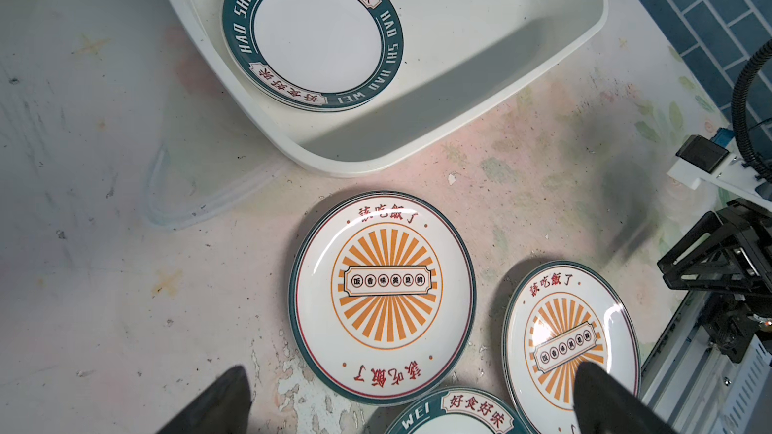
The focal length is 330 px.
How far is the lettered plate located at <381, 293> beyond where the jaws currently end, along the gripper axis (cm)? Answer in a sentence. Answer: The gripper's remaining advance to be level with the lettered plate located at <381, 293> is 17.7 centimeters.
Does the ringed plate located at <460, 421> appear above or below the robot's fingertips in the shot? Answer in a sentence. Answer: The ringed plate located at <460, 421> appears below the robot's fingertips in the shot.
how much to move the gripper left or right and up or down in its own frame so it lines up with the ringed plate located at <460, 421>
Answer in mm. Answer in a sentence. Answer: To center the ringed plate located at <460, 421> on the tool axis, the gripper moves 44 millimeters right and 238 millimeters down.
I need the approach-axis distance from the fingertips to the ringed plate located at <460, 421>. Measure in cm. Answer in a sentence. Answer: The forward distance from the fingertips along the gripper's pointing direction to the ringed plate located at <460, 421> is 11.6 centimeters.
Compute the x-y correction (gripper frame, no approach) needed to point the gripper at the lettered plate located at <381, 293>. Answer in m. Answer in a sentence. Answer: Aligning the claw with the lettered plate located at <381, 293> in the gripper's frame takes 0.030 meters left and 0.151 meters down.
